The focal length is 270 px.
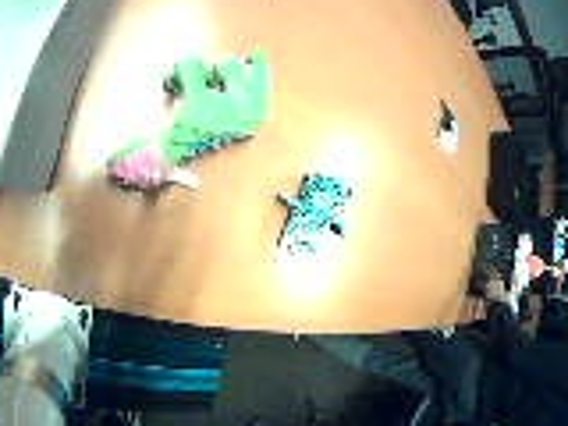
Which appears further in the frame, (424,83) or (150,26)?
(424,83)

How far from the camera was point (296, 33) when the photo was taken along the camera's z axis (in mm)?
472

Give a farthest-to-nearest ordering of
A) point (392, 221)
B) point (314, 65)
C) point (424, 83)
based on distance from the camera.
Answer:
point (424, 83), point (392, 221), point (314, 65)

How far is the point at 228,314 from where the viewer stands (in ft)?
1.364

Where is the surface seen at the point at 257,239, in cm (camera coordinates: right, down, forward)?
(-4.5, 4.4, 44.4)

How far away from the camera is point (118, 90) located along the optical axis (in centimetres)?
32.4

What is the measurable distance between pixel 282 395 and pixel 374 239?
1.305 m

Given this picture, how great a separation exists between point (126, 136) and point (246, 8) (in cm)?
31.3

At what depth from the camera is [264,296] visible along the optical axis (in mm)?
450

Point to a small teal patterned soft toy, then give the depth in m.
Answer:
(317, 207), 0.435 m

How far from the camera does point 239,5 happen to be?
407 millimetres

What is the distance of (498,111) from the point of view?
122.0 cm

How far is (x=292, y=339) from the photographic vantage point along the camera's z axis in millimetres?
1424

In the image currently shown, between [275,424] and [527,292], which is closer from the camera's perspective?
[527,292]

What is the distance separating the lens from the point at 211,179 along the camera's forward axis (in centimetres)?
40.2

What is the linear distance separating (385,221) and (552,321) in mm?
4270

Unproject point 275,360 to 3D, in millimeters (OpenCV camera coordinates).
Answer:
(-66, 820, 1358)

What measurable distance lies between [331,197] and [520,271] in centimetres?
131.0
